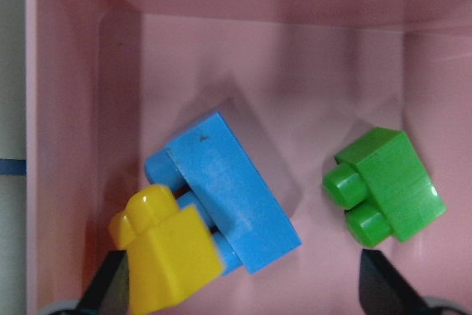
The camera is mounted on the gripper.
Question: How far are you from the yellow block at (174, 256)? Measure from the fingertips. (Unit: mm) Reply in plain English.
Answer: Straight-line range from the fingertips to the yellow block at (174, 256): 52 mm.

